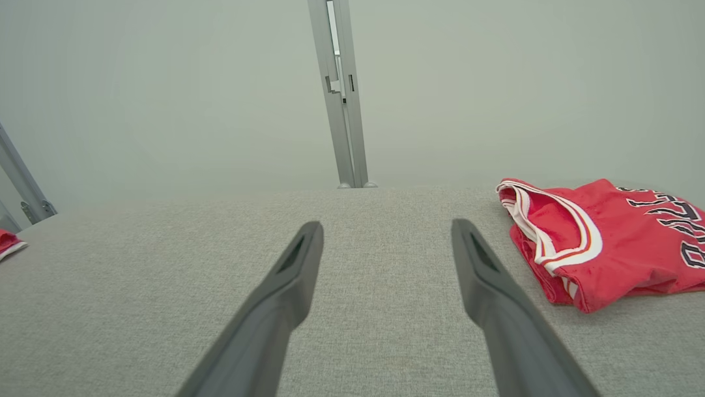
(1) depth from camera for pixel [187, 332]
Answer in millimeters. Format: JSON
Solution: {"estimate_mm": 288}
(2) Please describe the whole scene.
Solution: Two grey gripper fingers reach over a flat, speckled grey surface with pale panels and metal posts behind it. A folded red garment with white trim and dark lettering lies on the right. A bit of something red and white shows at the left edge.
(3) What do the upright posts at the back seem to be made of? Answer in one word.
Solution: Metal
(4) Using depth, how far is the jersey seen at [622, 245] from pixel [50, 44] (millimeters)? Format: JSON
Solution: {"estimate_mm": 1179}
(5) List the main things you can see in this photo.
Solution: Gripper fingers, red garment, grey surface, metal posts, pale panels
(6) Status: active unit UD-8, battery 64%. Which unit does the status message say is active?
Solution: UD-8
(7) Tell me the distance from the camera to the jersey seen at [622, 245]. Answer in millimeters. Format: JSON
Solution: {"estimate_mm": 265}
